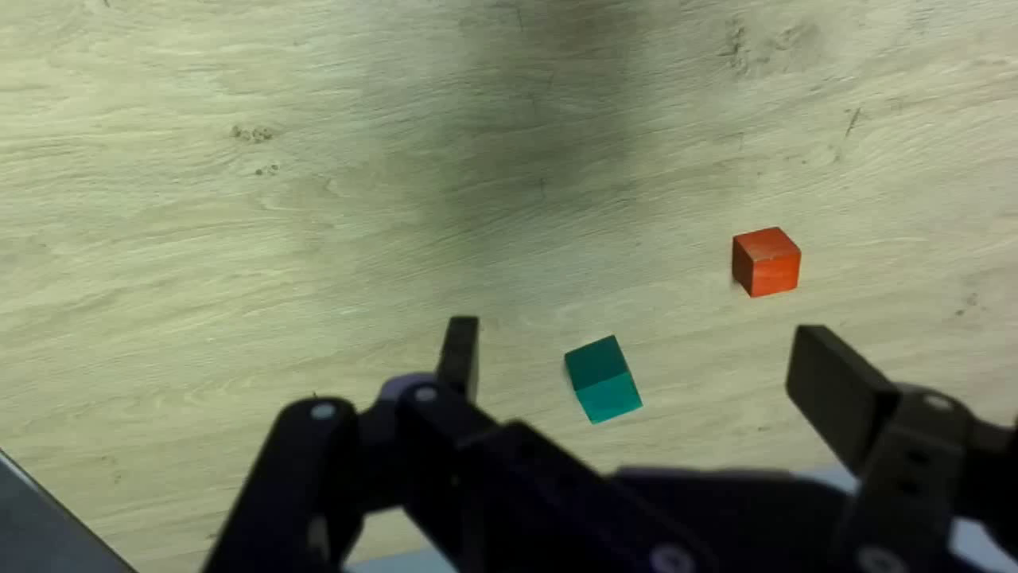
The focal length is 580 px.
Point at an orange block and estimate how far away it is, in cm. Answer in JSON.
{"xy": [765, 251], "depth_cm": 46.1}
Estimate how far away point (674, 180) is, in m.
0.446
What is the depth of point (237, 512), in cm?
8.5
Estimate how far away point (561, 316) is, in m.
0.516
